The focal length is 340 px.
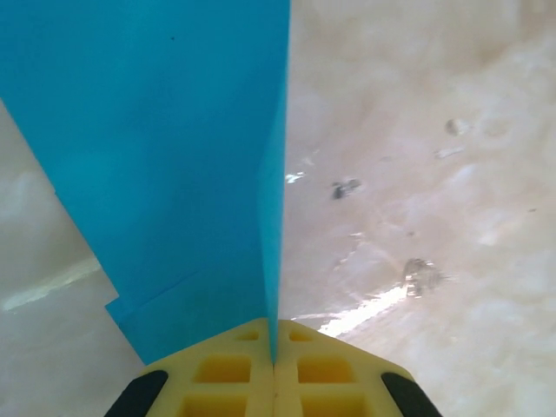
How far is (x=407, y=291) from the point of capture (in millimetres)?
124

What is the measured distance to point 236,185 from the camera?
0.372 feet

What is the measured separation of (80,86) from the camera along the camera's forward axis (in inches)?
4.06

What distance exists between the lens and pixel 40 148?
102 mm

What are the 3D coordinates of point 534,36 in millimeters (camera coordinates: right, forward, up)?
(103, 133, 69)

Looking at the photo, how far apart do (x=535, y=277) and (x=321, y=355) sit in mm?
114

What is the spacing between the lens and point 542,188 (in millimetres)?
134

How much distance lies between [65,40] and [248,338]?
102mm

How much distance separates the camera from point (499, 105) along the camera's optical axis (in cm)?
13.1

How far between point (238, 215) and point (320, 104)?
1.86 inches

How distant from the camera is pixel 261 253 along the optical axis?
11.5 centimetres

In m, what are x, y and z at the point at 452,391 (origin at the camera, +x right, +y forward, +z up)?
(0.068, 0.128, -0.068)

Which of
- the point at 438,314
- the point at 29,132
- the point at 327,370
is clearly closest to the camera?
the point at 327,370

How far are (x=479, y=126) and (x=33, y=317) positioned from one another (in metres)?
0.167

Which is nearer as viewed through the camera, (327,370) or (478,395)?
(327,370)

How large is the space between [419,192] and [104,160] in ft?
0.354

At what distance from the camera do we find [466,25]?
12.8 cm

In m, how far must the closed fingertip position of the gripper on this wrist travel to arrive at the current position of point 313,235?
0.038

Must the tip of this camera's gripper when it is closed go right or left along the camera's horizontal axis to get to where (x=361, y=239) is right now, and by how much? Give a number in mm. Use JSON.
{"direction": "right", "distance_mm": 31}

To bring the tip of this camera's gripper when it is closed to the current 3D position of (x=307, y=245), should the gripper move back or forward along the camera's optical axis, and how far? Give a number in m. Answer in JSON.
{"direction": "forward", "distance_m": 0.024}

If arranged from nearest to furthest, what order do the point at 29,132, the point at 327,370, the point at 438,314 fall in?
the point at 327,370 < the point at 29,132 < the point at 438,314

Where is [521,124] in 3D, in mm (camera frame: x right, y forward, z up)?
(98, 132, 34)

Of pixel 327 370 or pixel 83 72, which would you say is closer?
pixel 327 370

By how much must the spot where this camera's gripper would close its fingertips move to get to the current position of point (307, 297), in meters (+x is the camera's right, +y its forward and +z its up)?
(0.011, 0.024, 0.005)

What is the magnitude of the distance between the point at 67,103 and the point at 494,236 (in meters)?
0.157

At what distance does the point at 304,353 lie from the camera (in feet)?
0.234
